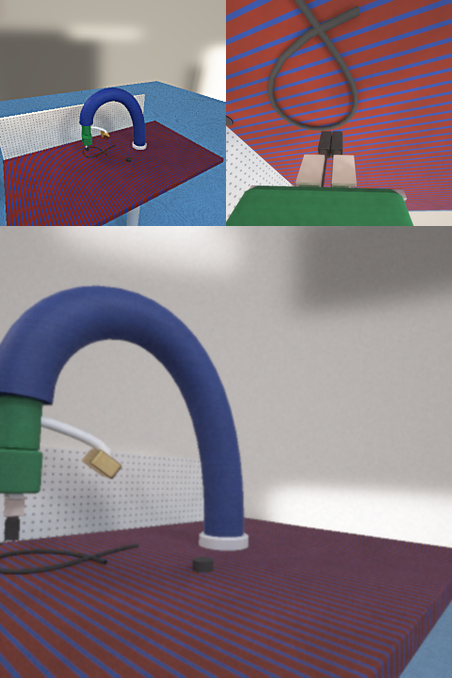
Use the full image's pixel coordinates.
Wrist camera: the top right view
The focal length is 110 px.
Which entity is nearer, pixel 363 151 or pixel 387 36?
pixel 387 36

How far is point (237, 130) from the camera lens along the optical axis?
18.5 centimetres

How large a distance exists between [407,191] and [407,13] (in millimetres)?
362

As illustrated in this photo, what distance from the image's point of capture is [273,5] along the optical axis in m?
0.093

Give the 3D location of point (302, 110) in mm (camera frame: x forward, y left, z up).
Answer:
(153, 51, 4)

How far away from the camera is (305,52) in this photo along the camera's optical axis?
0.367 feet

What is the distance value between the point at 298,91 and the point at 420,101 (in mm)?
154

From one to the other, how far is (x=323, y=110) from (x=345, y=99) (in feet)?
0.116

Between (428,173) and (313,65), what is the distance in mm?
299

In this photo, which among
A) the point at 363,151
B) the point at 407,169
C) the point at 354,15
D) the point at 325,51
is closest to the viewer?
the point at 354,15

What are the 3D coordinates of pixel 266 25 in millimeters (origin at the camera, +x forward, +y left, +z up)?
(101, 68, 82)

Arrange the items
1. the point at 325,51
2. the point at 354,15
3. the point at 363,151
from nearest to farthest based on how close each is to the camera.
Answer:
1. the point at 354,15
2. the point at 325,51
3. the point at 363,151

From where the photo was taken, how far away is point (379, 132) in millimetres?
169

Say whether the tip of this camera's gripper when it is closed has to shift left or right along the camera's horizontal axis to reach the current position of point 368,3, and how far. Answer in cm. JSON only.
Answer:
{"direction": "right", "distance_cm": 3.2}

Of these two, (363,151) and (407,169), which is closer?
(363,151)

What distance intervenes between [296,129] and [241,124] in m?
0.091

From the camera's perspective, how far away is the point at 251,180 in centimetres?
35.8

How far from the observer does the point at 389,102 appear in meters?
0.139

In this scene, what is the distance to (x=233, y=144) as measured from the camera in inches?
12.95

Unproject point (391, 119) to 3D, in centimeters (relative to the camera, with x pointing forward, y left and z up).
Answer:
(15.4, -7.5, -0.9)

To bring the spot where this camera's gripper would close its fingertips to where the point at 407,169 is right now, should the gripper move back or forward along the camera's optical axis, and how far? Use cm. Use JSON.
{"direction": "forward", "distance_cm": 10.0}

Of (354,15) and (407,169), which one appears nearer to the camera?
(354,15)

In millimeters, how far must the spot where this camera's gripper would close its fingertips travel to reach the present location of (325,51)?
90

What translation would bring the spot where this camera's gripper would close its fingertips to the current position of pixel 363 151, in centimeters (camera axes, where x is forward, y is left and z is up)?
(7.4, -5.3, -4.4)

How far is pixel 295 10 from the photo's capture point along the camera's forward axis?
94mm

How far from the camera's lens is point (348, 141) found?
185 millimetres

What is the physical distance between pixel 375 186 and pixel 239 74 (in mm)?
342
